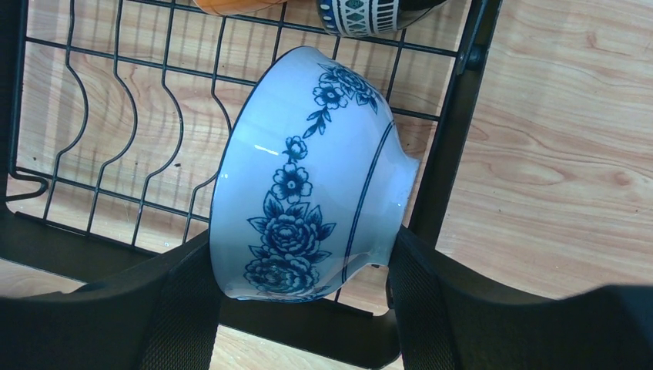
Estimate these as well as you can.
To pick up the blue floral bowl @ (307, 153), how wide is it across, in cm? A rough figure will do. 6 cm
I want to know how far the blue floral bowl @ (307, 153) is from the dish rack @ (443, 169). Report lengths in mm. 90 mm
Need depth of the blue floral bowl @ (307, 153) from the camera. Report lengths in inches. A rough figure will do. 4 in
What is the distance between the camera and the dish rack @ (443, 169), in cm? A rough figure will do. 16 cm
